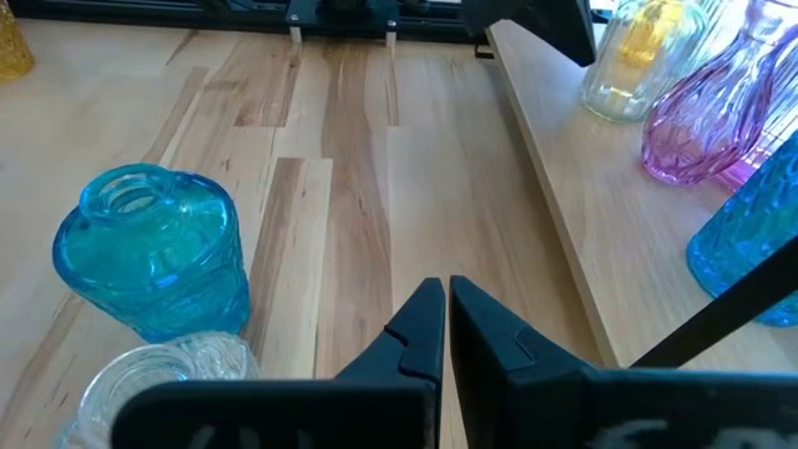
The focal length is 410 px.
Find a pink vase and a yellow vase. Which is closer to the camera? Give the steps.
Pink vase: pixel (702, 130), depth ≈ 24.2 cm
Yellow vase: pixel (18, 61), depth ≈ 36.7 cm
Comparison: 24.2 < 36.7
Answer: pink vase
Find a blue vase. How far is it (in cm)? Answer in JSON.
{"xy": [147, 241], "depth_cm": 16.1}
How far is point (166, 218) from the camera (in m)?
0.165
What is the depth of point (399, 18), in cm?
46.5
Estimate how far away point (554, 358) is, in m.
0.063
